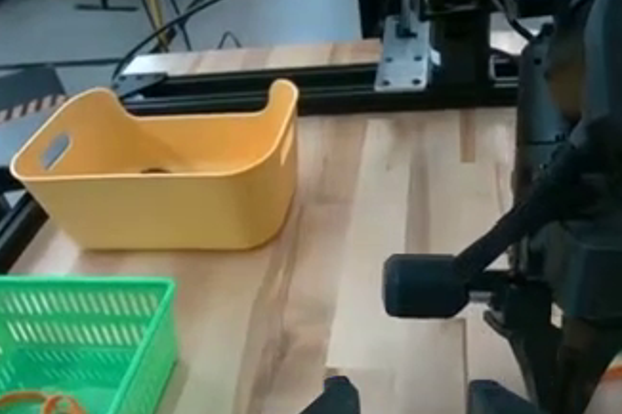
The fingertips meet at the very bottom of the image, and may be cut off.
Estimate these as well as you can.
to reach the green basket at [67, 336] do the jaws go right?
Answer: nope
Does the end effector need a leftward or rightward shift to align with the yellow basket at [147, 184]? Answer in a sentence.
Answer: To bring the tool in line with the yellow basket at [147, 184], nudge it left.
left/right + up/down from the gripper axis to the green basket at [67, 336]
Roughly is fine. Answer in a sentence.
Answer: In gripper coordinates, pointing the fingers straight at the green basket at [67, 336] calls for a shift of 0.21 m left and 0.11 m down.
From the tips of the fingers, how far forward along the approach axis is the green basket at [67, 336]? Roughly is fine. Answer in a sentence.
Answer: The gripper's remaining advance to be level with the green basket at [67, 336] is 0.28 m.
